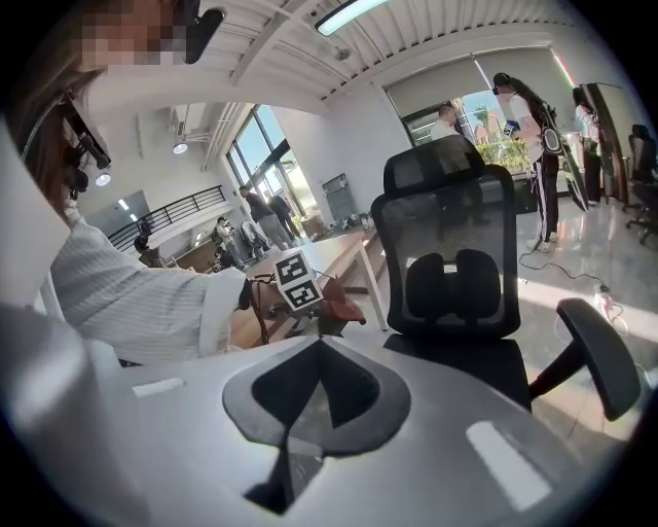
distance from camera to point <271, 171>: 463 cm
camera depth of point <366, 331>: 117 cm
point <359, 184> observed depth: 308 cm
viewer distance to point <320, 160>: 324 cm
